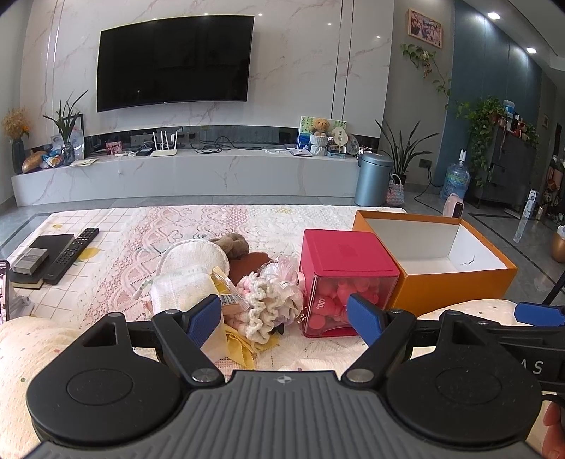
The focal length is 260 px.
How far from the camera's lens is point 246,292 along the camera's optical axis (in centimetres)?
35.4

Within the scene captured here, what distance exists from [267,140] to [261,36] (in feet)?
2.79

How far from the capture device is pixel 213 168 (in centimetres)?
174.9

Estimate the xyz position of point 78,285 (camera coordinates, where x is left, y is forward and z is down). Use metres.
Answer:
(0.380, 0.370, 0.091)

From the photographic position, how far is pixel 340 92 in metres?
1.82

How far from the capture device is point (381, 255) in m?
0.34

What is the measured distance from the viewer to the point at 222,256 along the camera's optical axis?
393 mm

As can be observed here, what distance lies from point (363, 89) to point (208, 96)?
1220mm

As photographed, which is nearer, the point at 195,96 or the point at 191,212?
the point at 191,212

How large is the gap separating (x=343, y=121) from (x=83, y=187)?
2.15 metres

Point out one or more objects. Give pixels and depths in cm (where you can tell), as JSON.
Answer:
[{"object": "brown plush toy", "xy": [231, 244], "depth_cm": 44.8}, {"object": "crinkly clear wrapper", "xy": [226, 286]}, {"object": "lace cloth", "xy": [170, 226]}, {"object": "yellow cloth", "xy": [240, 348], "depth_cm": 32.3}]

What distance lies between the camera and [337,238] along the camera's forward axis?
36.7 centimetres

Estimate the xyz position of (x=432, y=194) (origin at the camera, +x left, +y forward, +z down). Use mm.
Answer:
(-1514, 2318, -420)

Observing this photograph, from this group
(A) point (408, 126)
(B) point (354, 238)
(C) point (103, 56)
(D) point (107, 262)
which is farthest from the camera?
(A) point (408, 126)

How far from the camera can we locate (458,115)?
6.251ft

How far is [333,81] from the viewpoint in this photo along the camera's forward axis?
5.817 feet

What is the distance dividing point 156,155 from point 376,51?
6.330 ft

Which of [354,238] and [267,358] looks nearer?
[267,358]
